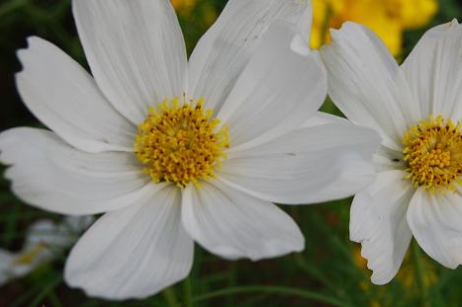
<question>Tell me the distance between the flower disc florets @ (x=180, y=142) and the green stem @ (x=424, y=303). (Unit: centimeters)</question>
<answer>6.2</answer>
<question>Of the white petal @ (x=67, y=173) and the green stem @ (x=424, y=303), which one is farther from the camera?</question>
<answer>green stem</answer>
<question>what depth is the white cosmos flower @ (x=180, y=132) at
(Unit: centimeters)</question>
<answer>21.2</answer>
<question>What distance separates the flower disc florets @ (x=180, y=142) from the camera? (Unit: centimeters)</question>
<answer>21.0</answer>
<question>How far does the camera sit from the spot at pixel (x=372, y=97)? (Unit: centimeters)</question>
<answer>21.7</answer>
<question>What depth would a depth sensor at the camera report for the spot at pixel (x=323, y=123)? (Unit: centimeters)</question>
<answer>20.8</answer>
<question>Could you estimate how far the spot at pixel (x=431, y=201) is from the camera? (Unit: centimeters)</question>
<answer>22.0</answer>
